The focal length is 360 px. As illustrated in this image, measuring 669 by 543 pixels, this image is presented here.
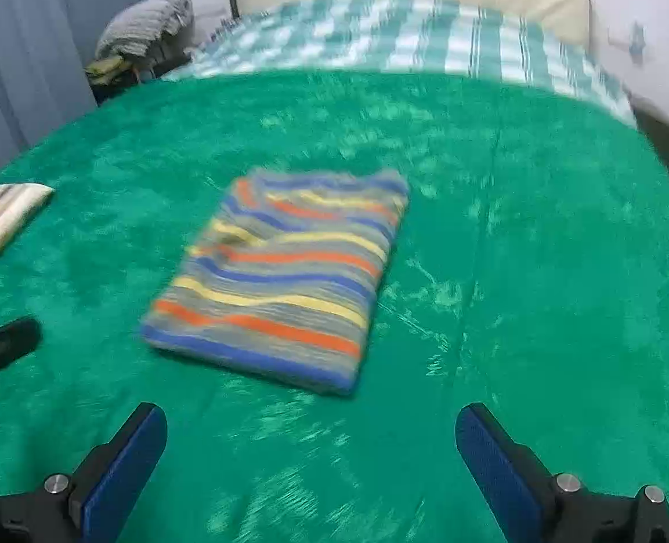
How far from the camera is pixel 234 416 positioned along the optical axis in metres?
0.253

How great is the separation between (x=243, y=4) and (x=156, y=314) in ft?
6.367

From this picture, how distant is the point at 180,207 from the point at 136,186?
0.144m

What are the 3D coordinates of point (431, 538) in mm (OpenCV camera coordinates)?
(69, 174, 182)

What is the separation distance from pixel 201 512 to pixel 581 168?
672 millimetres

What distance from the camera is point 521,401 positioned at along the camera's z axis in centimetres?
24.3

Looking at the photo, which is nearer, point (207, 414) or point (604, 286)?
point (207, 414)

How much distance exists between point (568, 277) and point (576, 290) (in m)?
0.018

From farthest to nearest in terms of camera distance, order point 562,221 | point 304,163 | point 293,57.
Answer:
point 293,57
point 304,163
point 562,221

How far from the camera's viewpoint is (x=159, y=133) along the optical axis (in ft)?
2.259

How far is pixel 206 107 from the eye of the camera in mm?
766

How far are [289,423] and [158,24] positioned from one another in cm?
235.4

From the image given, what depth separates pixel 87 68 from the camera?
5.146 feet

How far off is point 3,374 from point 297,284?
386 mm

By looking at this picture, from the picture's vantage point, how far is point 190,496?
20.8cm

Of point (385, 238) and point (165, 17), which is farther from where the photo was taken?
point (165, 17)

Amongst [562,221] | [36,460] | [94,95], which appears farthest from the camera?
[94,95]

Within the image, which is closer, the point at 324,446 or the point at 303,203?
the point at 324,446

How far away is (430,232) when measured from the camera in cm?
38.0

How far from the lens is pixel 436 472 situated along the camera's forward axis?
0.702 feet

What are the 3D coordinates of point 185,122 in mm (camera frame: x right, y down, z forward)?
(-326, -344, 709)

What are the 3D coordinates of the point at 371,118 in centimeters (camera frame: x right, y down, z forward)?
(7.0, -28.0, 61.1)

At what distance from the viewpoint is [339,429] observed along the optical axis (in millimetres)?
242
